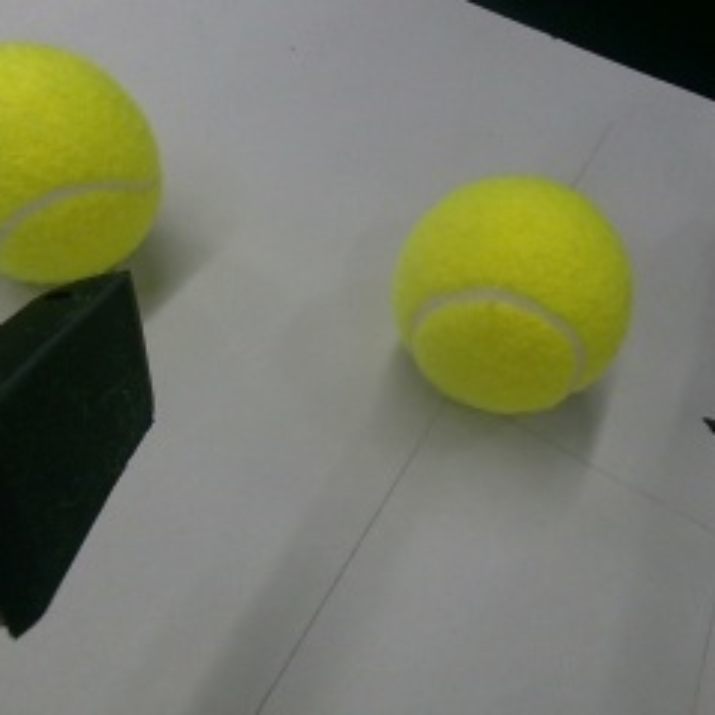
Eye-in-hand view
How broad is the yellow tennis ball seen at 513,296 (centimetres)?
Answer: 6.2 cm
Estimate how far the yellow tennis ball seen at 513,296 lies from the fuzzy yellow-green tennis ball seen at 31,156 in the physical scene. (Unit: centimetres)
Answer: 12.5 cm
